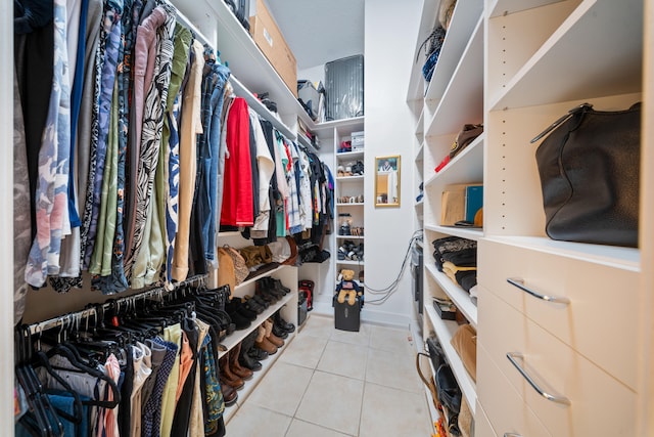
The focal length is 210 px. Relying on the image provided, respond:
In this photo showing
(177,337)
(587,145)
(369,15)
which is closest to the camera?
(587,145)

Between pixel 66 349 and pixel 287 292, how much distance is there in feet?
4.89

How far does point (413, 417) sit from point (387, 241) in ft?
4.25

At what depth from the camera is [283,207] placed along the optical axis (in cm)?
130

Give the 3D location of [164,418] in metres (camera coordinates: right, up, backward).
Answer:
(-0.55, -0.67, -0.70)

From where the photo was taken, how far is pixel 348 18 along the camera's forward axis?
2.11 meters

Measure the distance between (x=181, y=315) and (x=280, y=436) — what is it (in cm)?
82

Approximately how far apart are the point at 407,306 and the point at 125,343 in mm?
2080

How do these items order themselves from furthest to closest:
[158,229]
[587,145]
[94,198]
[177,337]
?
[177,337], [158,229], [94,198], [587,145]

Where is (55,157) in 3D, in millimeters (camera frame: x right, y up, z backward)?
(-533, 120, -406)

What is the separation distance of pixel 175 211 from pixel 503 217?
3.23 feet

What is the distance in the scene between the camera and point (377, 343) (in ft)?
5.96

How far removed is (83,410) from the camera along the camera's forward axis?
0.50 meters

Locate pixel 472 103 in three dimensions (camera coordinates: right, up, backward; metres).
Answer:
(0.70, 0.55, -1.00)

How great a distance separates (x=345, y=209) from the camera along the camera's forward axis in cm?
256

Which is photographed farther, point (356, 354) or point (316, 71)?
point (316, 71)

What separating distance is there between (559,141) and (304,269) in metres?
2.47

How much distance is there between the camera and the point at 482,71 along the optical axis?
79 cm

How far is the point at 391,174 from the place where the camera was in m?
2.08

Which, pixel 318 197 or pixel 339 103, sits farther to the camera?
pixel 339 103

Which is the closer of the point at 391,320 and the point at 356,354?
the point at 356,354

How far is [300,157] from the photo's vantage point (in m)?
1.67

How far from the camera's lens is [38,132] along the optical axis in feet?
1.33
